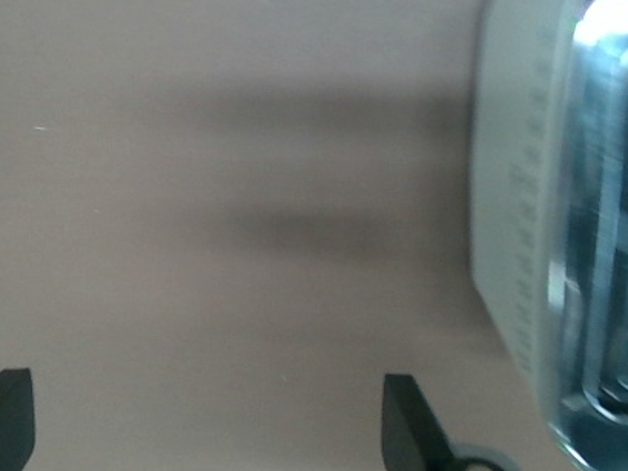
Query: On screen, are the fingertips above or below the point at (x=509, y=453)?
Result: above
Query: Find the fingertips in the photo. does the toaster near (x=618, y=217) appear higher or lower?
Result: higher
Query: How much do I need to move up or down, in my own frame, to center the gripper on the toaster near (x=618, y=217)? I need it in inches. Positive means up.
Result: 1.3
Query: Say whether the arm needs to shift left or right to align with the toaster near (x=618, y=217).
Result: right
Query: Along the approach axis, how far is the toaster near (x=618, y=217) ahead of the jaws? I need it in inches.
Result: 3.1
